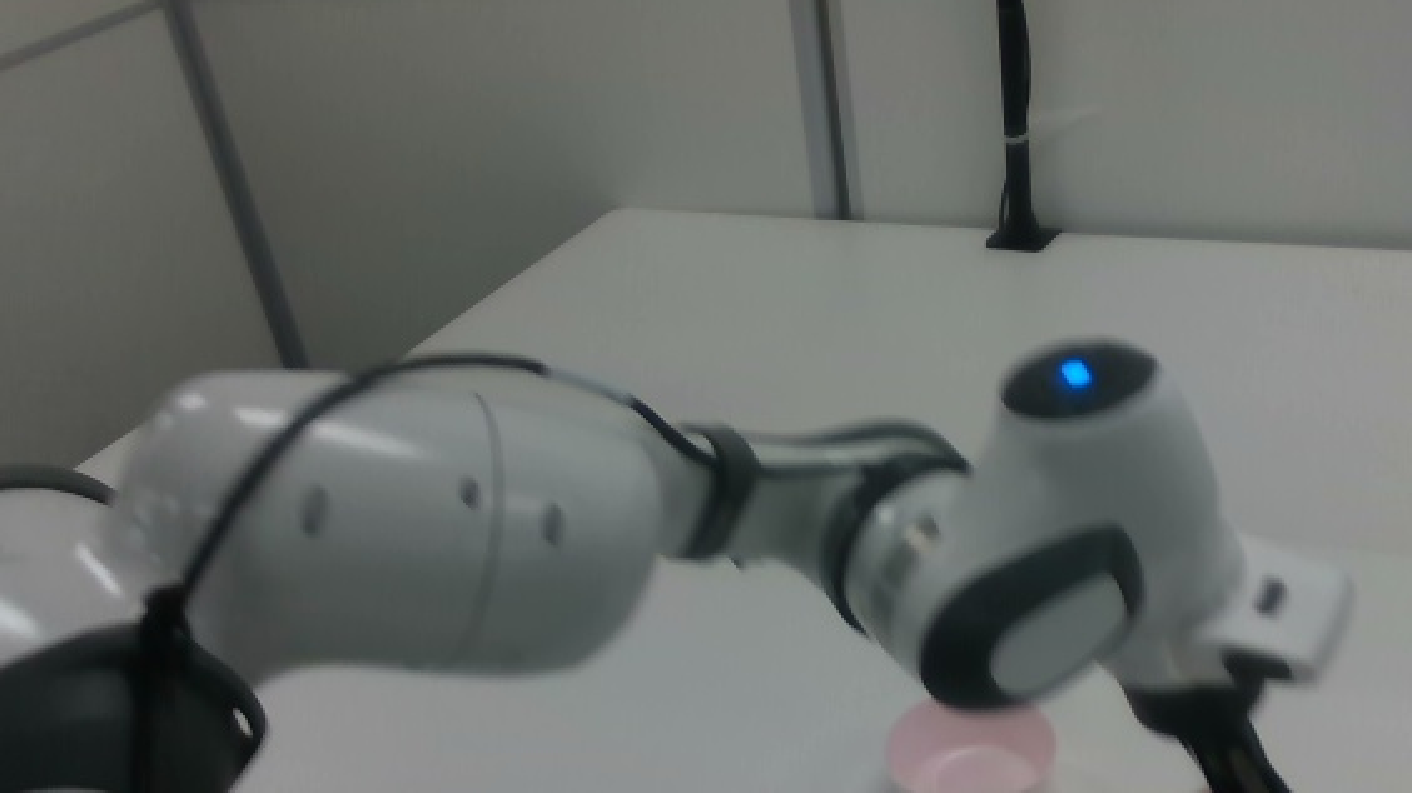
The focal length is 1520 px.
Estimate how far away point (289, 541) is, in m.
0.499
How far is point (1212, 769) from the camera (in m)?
0.826
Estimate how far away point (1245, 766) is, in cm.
79.8
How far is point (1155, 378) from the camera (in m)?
0.663
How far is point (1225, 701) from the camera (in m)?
0.773
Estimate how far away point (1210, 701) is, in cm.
77.1
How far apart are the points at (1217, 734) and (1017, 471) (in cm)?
21.6
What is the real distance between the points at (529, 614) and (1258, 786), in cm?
43.0
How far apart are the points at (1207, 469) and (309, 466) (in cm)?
40.0
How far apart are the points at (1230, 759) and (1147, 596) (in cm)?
14.0
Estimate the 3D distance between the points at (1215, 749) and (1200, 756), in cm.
2.4
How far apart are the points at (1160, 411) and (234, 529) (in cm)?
38.4
